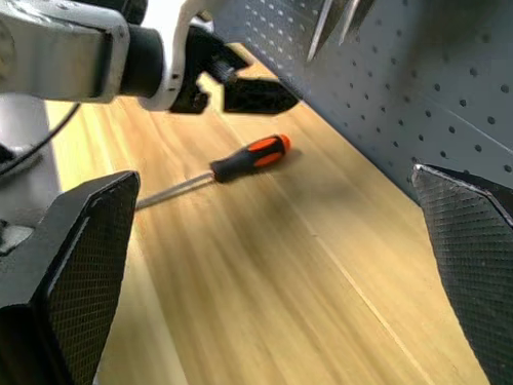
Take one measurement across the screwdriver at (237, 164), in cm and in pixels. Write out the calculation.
True span ≈ 14.7 cm
Opposite edges: (156, 203), (290, 140)
Span in the image = √((290 - 156)² + (203 - 140)²) = 148 px
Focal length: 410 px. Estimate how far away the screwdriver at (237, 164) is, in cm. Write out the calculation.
Depth = focal length × true span / span in the image = 410 × 14.7 / 148 = 40.7 cm
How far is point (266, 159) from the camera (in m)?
0.40
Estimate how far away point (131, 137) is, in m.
0.45
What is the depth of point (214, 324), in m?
0.28
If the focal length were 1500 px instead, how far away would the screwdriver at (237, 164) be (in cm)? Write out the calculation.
Depth = focal length × true span / span in the image = 1500 × 14.7 / 148 = 149.0 cm
